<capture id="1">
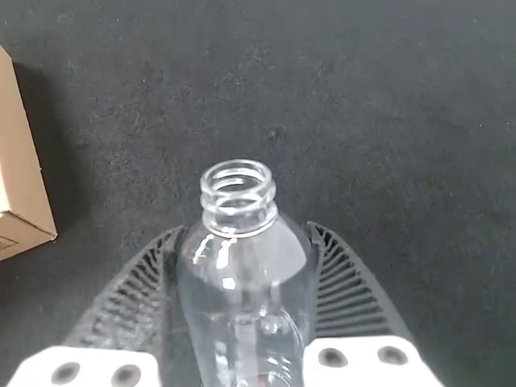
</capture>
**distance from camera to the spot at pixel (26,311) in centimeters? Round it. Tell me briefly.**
22 centimetres, roughly.

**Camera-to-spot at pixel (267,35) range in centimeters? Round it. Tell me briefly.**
Depth: 29 centimetres.

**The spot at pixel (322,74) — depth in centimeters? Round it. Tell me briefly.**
27 centimetres.

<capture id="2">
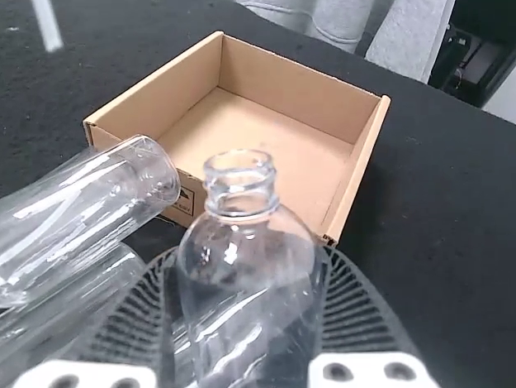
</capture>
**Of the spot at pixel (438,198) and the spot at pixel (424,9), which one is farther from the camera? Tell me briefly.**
It's the spot at pixel (424,9).

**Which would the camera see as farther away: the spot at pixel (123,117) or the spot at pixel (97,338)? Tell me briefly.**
The farther one is the spot at pixel (123,117).

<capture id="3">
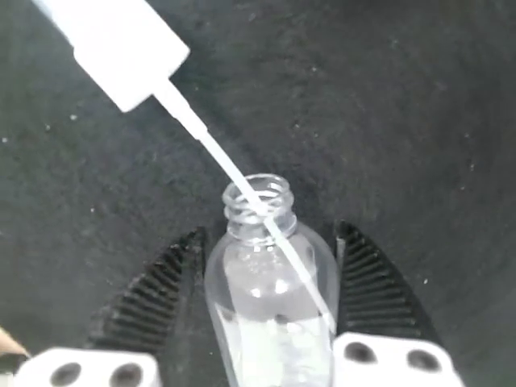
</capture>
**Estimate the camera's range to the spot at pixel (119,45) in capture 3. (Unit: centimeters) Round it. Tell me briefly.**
Maybe 10 centimetres.

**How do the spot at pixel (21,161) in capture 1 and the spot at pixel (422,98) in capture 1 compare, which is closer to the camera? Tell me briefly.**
It's the spot at pixel (21,161) in capture 1.

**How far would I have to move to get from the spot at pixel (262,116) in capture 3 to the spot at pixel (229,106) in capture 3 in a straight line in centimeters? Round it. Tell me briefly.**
Around 1 centimetre.

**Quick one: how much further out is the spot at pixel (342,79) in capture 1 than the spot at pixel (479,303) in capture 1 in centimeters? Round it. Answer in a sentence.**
The spot at pixel (342,79) in capture 1 is farther by 6 centimetres.

